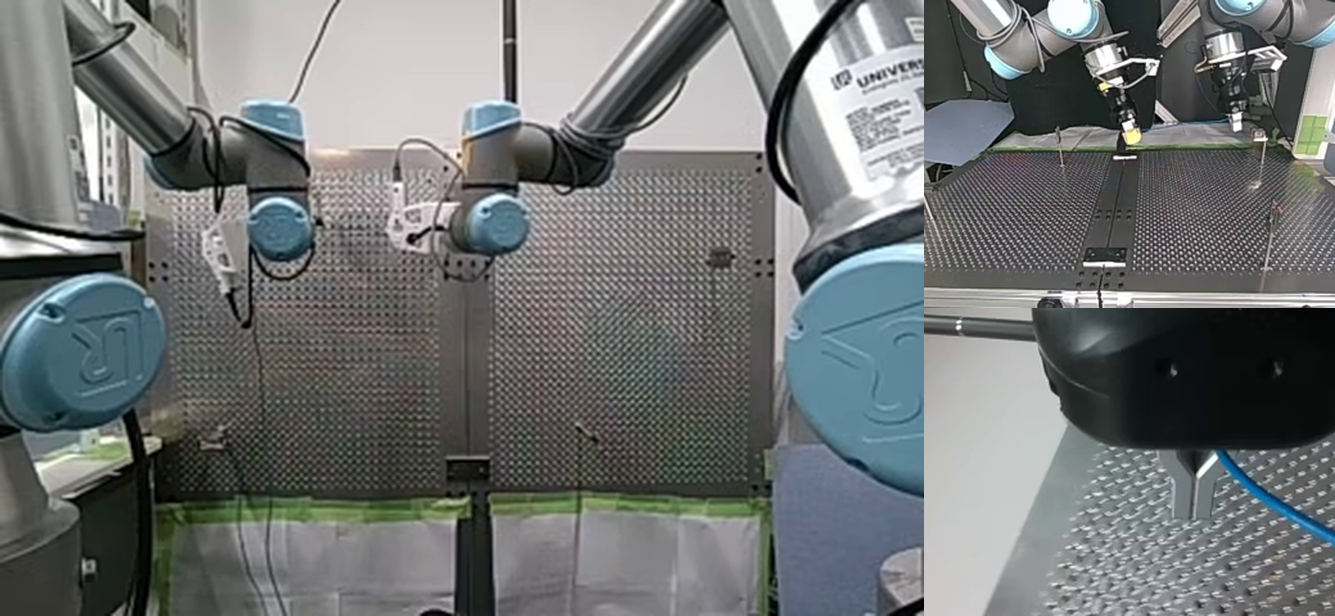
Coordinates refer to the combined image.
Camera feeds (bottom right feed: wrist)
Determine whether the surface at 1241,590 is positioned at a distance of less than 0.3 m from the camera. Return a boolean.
false
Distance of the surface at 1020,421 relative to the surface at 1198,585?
~312 mm
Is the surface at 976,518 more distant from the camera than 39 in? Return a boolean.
false
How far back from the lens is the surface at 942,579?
~483 mm
